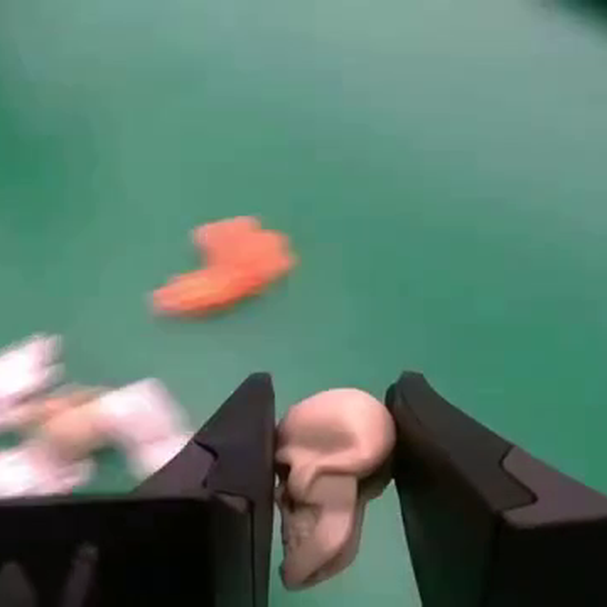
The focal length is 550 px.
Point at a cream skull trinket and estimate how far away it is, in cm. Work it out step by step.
Position in the image: (326, 474)
Opposite edges: (336, 390), (336, 574)
Size in the image = 574 - 390 = 184 px
Physical size ≈ 2.8 cm
Distance = focal length · physical size / size in the image = 550 · 2.8 / 184 = 8.4 cm
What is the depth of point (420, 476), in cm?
8.8
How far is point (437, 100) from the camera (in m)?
0.346
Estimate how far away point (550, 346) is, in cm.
24.6
